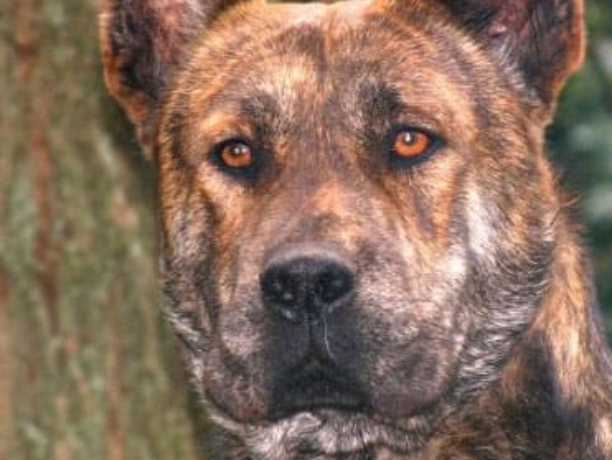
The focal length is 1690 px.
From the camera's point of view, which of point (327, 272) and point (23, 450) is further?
point (23, 450)

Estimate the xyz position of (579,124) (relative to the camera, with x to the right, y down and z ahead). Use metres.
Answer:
(1.22, -0.47, 7.48)

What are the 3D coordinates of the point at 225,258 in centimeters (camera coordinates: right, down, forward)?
(-13, 5, 282)

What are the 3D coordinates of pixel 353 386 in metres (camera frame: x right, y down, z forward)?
(0.08, 0.25, 2.68)

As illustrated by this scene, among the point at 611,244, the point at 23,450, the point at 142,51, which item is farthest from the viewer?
the point at 611,244

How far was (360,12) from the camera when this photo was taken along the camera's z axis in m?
2.96

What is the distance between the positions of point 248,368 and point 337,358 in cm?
17

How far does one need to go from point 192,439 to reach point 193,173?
128 centimetres

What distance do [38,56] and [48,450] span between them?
93 cm

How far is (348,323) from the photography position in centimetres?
263

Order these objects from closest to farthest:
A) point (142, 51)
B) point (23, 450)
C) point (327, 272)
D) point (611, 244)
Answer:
point (327, 272)
point (142, 51)
point (23, 450)
point (611, 244)

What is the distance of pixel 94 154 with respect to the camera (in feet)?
13.2

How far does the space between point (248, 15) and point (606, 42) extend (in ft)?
15.5

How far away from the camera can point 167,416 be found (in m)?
4.07

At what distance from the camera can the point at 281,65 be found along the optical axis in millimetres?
2875

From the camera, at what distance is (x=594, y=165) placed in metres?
7.44

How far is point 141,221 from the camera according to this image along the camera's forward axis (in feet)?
13.2

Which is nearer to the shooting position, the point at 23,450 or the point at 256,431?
the point at 256,431

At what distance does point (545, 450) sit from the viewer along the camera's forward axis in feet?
8.86

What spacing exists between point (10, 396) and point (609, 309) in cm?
370

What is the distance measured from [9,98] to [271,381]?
153cm

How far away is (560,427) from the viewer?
106 inches
